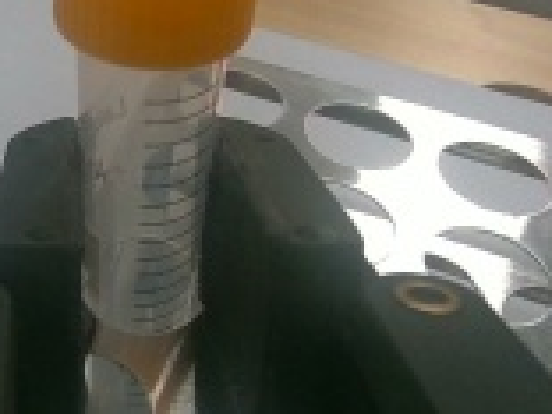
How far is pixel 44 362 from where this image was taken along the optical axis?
7.7 centimetres

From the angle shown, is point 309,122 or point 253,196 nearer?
point 253,196

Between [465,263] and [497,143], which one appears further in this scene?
[497,143]

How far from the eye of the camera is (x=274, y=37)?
0.297 m

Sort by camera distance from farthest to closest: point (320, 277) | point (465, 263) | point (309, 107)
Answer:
point (309, 107)
point (465, 263)
point (320, 277)

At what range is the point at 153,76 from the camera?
75 mm

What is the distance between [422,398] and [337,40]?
283 millimetres

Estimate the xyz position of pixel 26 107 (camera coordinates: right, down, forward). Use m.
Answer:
(-0.081, -0.033, 0.241)

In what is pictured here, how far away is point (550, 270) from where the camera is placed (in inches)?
5.02

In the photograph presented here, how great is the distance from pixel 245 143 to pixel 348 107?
0.182 ft

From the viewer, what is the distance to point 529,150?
148mm

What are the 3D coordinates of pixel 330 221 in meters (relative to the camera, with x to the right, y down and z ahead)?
(0.005, 0.001, 0.082)

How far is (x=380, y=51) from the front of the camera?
335 mm

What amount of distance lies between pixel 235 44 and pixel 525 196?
0.255ft

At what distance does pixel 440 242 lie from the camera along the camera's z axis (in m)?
0.127

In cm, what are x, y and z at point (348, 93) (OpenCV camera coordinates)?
(1.3, -2.1, 15.1)

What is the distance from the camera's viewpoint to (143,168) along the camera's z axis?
0.083m

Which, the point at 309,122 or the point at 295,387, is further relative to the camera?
the point at 309,122

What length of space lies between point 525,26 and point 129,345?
31.7 cm

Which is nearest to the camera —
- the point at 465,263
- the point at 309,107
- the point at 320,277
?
the point at 320,277

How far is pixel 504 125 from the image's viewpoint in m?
0.279
